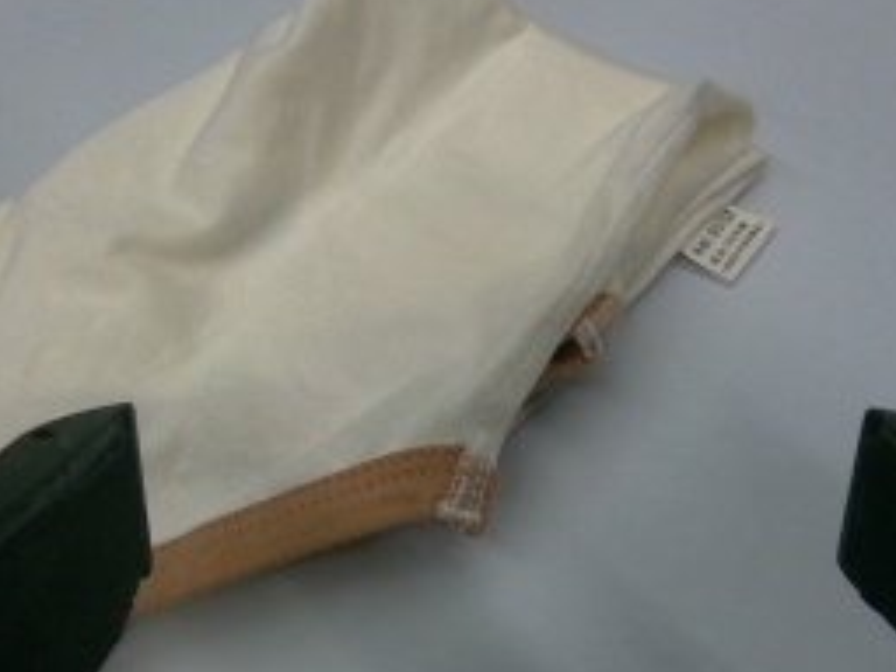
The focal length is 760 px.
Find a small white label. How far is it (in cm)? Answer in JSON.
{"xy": [729, 239], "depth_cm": 16.8}
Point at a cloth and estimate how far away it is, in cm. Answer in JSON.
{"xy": [267, 267], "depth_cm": 18.4}
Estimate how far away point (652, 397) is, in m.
0.153
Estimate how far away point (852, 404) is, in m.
0.146
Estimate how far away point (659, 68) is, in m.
0.198
